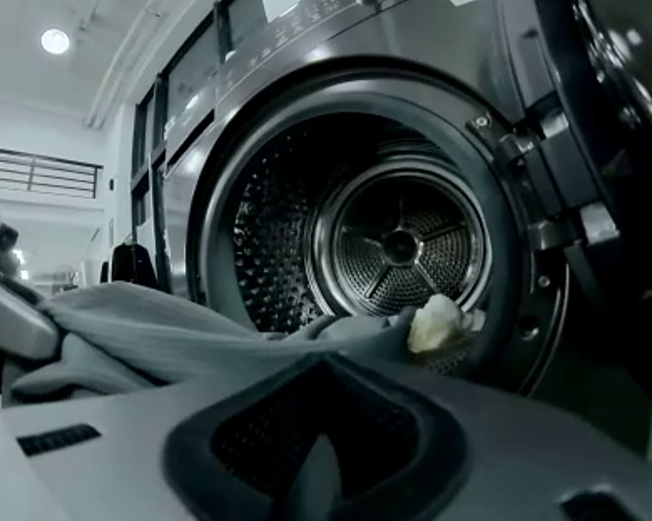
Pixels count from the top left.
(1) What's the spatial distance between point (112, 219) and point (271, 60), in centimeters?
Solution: roughly 441.8 centimeters
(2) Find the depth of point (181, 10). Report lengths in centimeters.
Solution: Its depth is about 228.8 centimeters.
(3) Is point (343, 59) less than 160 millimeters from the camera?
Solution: no
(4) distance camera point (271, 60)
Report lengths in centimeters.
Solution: It's 26.8 centimeters away.
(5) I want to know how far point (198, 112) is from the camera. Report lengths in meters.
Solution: Around 0.367 meters.
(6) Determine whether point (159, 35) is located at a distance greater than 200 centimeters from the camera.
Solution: yes
